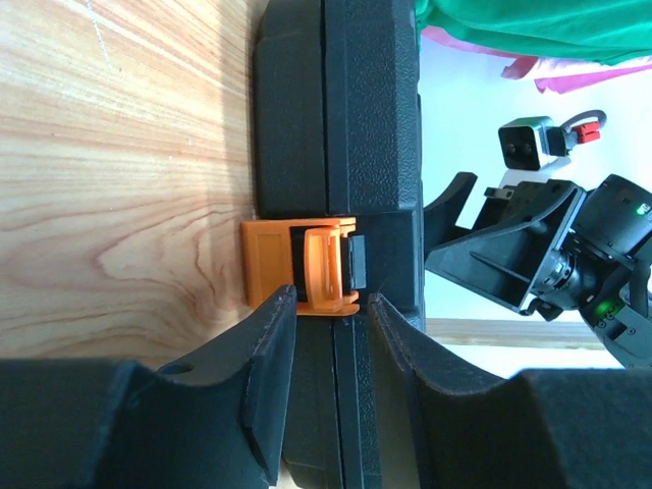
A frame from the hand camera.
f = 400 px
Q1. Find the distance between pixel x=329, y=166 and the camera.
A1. About 15.6 cm.

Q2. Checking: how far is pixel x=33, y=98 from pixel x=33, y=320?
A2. About 4.3 cm.

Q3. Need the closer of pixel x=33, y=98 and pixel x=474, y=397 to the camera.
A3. Pixel x=474, y=397.

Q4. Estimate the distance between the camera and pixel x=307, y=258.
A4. About 14.8 cm.

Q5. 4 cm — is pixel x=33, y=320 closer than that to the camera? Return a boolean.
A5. False

